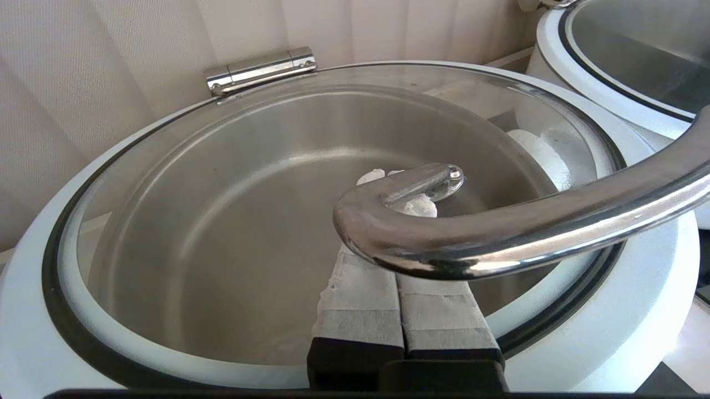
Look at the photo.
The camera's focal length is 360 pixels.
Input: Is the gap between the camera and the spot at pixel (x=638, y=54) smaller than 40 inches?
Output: yes
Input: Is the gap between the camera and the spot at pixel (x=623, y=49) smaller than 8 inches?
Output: no
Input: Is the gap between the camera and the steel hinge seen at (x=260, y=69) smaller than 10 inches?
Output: no
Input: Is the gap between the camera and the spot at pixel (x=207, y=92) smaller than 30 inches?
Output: yes
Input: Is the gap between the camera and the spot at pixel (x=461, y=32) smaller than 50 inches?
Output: yes
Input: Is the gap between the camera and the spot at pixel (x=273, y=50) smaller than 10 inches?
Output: no
